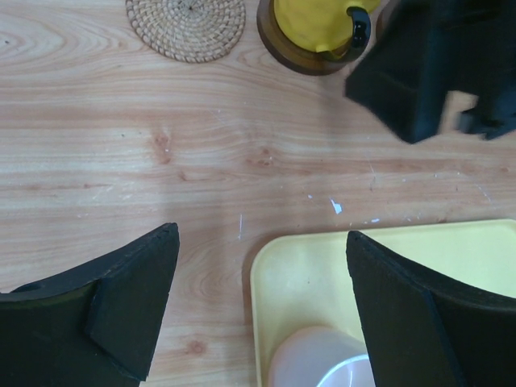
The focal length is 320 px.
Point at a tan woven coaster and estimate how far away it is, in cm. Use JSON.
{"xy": [194, 31], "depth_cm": 28.7}
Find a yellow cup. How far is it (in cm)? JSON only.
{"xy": [318, 26], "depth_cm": 26.5}
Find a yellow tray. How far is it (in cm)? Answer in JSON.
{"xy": [301, 289], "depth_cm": 27.7}
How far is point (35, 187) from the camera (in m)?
0.24
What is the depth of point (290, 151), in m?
0.30
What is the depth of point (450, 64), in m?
0.13
